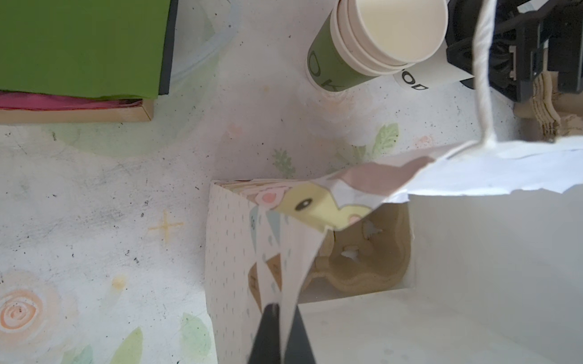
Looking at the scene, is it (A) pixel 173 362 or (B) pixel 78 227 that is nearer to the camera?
(B) pixel 78 227

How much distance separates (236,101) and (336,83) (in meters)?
0.11

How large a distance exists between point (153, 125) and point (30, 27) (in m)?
0.12

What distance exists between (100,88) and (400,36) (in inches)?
9.86

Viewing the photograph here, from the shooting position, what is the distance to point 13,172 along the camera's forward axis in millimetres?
269

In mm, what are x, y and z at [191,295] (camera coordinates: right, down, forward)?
(-104, 107, 319)

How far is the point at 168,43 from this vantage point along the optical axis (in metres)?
0.25

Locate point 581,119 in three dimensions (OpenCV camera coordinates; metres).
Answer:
(0.403, -0.084, 0.427)

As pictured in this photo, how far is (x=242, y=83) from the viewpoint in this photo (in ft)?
1.10

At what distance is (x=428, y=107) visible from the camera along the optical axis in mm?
416

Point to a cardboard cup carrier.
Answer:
(366,259)

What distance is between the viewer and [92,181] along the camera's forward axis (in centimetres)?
28.9

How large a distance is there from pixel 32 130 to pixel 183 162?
5.43 inches

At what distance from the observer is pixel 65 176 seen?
0.28 m

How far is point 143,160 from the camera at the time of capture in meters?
0.30

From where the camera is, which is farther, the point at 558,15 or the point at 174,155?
the point at 174,155

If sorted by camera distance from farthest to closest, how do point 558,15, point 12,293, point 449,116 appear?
1. point 449,116
2. point 12,293
3. point 558,15

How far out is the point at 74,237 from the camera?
28.5 centimetres
